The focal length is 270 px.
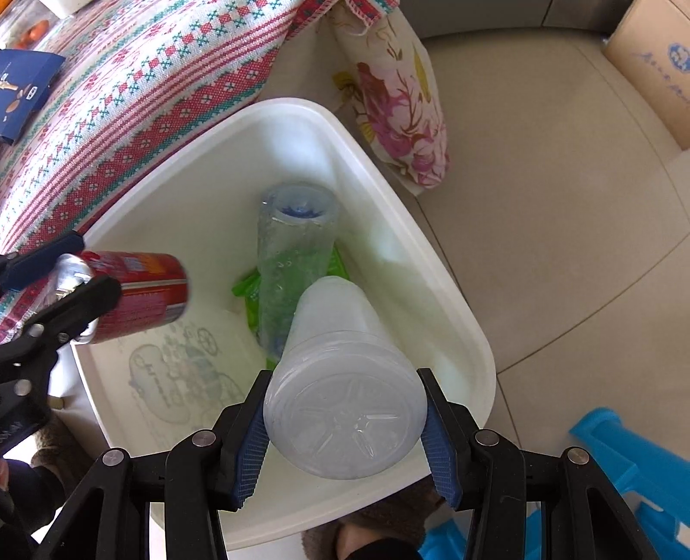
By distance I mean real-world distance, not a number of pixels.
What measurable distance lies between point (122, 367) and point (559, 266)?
0.52 metres

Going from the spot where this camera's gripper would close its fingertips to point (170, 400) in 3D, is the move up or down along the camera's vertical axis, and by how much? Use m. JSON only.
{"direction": "down", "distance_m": 0.054}

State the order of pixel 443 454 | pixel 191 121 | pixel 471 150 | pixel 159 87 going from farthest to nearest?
pixel 471 150
pixel 191 121
pixel 159 87
pixel 443 454

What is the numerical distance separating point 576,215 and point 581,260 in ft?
0.25

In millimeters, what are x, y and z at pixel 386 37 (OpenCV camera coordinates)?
(31, -190, 173)

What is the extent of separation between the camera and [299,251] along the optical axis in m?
0.24

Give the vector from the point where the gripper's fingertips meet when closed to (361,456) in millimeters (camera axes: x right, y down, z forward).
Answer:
(4, 15, -44)

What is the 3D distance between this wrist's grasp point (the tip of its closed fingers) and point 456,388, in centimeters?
5.2

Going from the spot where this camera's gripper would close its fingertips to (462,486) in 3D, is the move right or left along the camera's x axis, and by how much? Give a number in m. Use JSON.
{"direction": "right", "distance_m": 0.026}

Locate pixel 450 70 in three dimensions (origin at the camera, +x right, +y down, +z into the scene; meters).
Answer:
(0.179, -0.375, 0.408)

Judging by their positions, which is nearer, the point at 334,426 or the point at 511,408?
the point at 334,426

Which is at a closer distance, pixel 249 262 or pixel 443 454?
pixel 443 454

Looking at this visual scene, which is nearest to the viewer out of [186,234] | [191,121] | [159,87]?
[159,87]

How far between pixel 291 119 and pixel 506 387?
1.324 ft

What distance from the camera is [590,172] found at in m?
0.39

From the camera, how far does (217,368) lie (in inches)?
11.97

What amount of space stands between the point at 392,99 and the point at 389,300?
0.551 ft

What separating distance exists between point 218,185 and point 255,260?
134mm

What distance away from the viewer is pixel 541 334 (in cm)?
35.7

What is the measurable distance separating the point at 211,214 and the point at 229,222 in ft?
0.07

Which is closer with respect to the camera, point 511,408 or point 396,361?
point 396,361

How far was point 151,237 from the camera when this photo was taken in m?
0.20

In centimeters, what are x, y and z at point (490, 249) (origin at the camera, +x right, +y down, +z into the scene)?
(19.2, -5.3, 37.6)

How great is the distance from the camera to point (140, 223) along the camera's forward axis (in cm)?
18.4

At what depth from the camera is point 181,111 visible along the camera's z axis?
5.53 inches

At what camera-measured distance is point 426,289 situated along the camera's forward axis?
138mm

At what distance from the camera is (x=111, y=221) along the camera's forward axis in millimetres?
163
